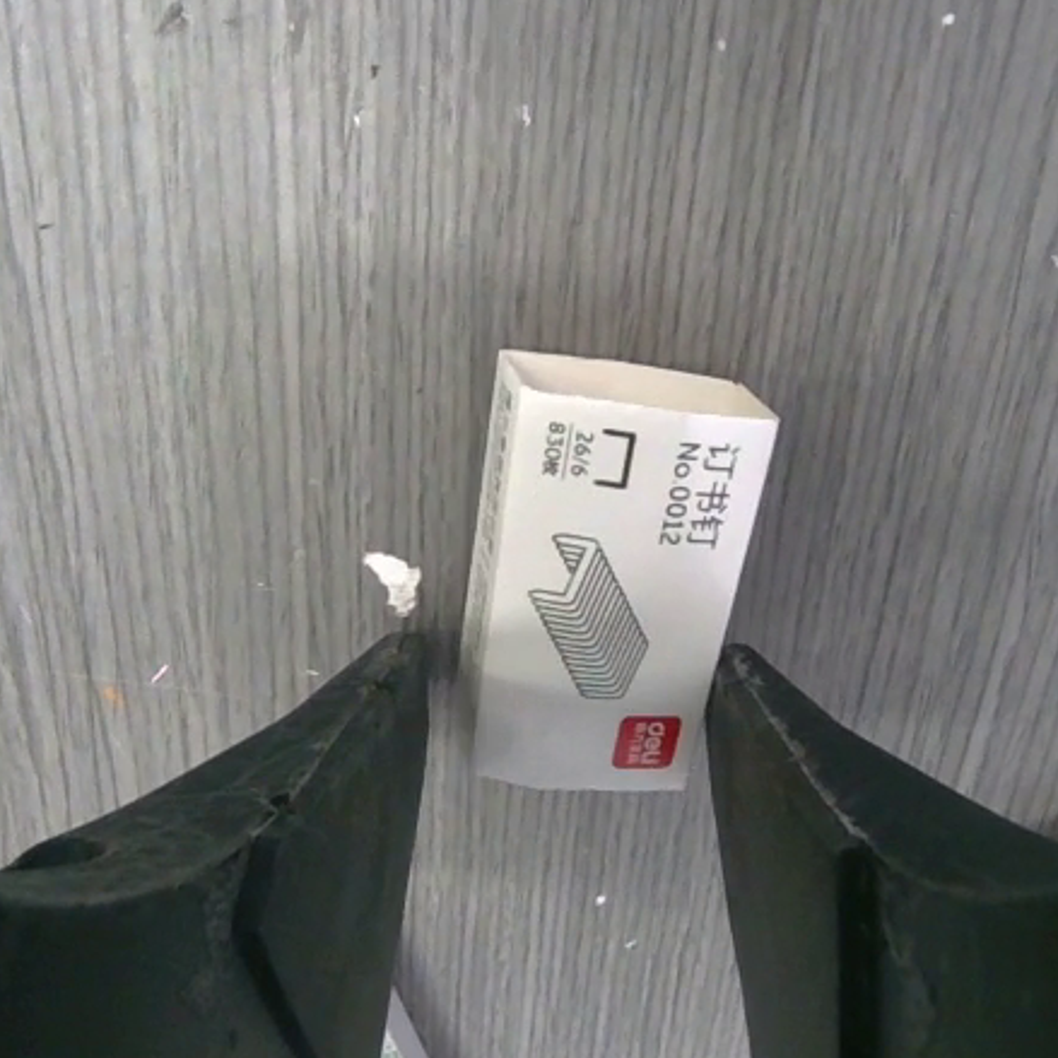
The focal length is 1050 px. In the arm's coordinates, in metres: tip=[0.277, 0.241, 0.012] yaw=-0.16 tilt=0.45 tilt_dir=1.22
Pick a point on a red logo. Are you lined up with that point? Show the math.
Red logo: at (649, 736)
Where the gripper would land: (561, 664)
Offset right in the picture ≈ 0.009 m
Offset up in the picture ≈ -0.001 m
Picture right, in the arm's axes = (cos(yaw), sin(yaw)) = (cos(-0.16), sin(-0.16)) = (0.987, -0.159)
Picture up, in the arm's axes = (-sin(yaw), cos(yaw)) = (0.159, 0.987)
Move = offset right × picture right + offset up × picture up = 0.009 × (0.987, -0.159) + (-0.001) × (0.159, 0.987) = (0.009, -0.002) m
Goal = tip + move = (0.277, 0.241) + (0.009, -0.002) = (0.286, 0.239) m
Distance to move = √(0.009² + (-0.002)²) = 0.009 m
Lined up (within 0.02 m)? 0.009 < 0.02, so yes
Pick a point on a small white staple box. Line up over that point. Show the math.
Small white staple box: at (627, 442)
Where the gripper would land: (561, 664)
Offset right in the picture ≈ 0.006 m
Offset up in the picture ≈ 0.039 m
Picture right, in the arm's axes = (cos(yaw), sin(yaw)) = (cos(-0.16), sin(-0.16)) = (0.987, -0.159)
Picture up, in the arm's axes = (-sin(yaw), cos(yaw)) = (0.159, 0.987)
Move = offset right × picture right + offset up × picture up = 0.006 × (0.987, -0.159) + 0.039 × (0.159, 0.987) = (0.012, 0.038) m
Goal = tip + move = (0.277, 0.241) + (0.012, 0.038) = (0.289, 0.279) m
Distance to move = √(0.012² + 0.038²) = 0.040 m
Already lined up (within 0.02 m)? 0.040 ≥ 0.02, so no
